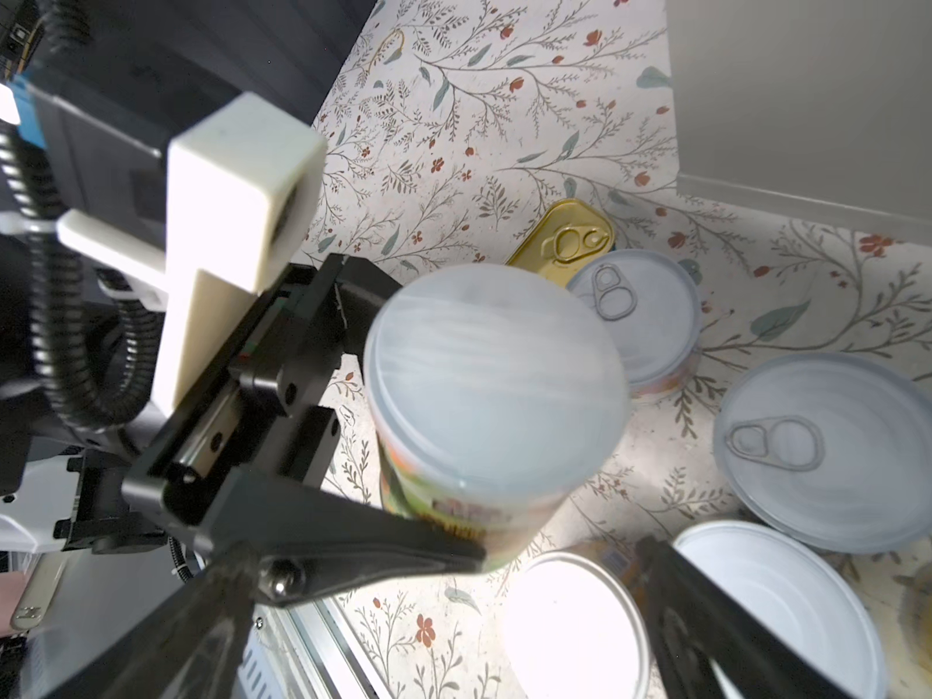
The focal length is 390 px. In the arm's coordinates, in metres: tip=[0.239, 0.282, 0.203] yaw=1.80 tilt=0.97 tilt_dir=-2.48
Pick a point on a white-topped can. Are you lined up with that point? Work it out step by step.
White-topped can: pixel (636, 287)
Going straight down, the gripper lands at: (603, 528)
Error right in the image ~ 0.046 m
Error up in the image ~ 0.118 m
Image right, in the arm's axes = (cos(yaw), sin(yaw)) = (cos(1.80), sin(1.80)) = (-0.227, 0.974)
Image up, in the arm's axes = (-sin(yaw), cos(yaw)) = (-0.974, -0.227)
Move = error right * image right + error up * image up = 0.046 * (-0.227, 0.974) + 0.118 * (-0.974, -0.227) = (-0.125, 0.018) m
New position = tip + move = (0.239, 0.282) + (-0.125, 0.018) = (0.114, 0.300) m
Length of the move = sqrt((-0.125)**2 + 0.018**2) = 0.126 m
Lined up (within 0.02 m)? 0.126 >= 0.02, so no
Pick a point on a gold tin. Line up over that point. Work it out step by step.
Gold tin: pixel (571, 236)
Going straight down, the gripper lands at: (603, 528)
Error right in the image ~ 0.013 m, after correcting for the viewing angle (in raw pixels, the point is left of the landing spot)
Error up in the image ~ 0.169 m
Image right, in the arm's axes = (cos(yaw), sin(yaw)) = (cos(1.80), sin(1.80)) = (-0.227, 0.974)
Image up, in the arm's axes = (-sin(yaw), cos(yaw)) = (-0.974, -0.227)
Move = error right * image right + error up * image up = 0.013 * (-0.227, 0.974) + 0.169 * (-0.974, -0.227) = (-0.168, -0.026) m
New position = tip + move = (0.239, 0.282) + (-0.168, -0.026) = (0.071, 0.256) m
Length of the move = sqrt((-0.168)**2 + (-0.026)**2) = 0.170 m
Already lined up (within 0.02 m)? 0.170 >= 0.02, so no
